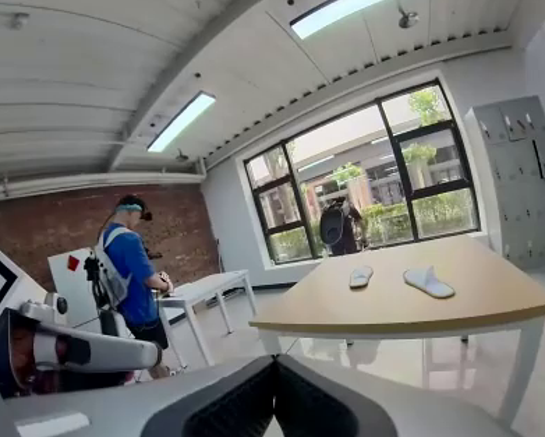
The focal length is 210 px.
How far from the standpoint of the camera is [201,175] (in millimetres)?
3964

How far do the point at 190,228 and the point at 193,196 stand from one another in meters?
0.675

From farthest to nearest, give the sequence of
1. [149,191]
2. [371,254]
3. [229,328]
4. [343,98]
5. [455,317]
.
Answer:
[149,191]
[343,98]
[229,328]
[371,254]
[455,317]

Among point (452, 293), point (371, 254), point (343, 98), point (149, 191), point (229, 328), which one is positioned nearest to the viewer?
point (452, 293)

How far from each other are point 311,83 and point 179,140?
2.051m

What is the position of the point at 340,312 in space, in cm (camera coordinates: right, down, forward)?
(22.1, 29.6, 60.8)

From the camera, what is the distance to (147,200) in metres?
3.292

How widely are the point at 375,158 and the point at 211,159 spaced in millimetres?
2877

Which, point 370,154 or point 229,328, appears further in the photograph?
point 370,154

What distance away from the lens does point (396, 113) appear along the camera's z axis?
101.02 inches

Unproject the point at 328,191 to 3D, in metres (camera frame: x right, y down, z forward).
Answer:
(0.882, -0.434, 3.296)

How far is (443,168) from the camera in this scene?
231.5 cm

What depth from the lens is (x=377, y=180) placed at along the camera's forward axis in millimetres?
2866

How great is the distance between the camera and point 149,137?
8.736ft

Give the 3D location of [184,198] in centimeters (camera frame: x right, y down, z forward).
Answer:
(-168.7, -40.3, 393.0)

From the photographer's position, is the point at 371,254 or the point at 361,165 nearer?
the point at 371,254

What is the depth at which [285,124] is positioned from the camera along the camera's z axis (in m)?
3.170

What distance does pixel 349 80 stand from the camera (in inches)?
97.83

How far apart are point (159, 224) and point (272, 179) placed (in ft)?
6.926

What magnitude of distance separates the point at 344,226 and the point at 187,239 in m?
2.804

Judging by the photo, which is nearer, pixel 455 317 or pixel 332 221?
pixel 455 317

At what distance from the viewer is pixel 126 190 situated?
3020 millimetres

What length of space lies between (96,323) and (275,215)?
10.156 ft
